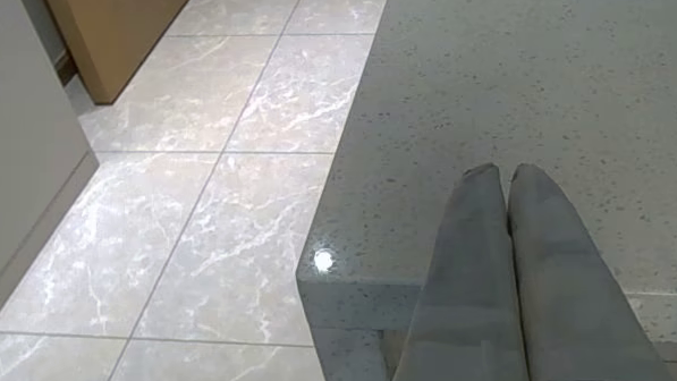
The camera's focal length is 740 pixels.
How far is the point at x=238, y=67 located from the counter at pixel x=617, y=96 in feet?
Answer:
6.5
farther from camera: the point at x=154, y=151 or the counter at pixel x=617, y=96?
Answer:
point at x=154, y=151
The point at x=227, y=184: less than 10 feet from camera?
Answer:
yes
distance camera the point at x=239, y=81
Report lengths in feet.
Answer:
7.6
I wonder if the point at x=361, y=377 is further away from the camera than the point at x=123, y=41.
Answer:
no
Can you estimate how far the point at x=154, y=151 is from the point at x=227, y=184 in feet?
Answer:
0.9
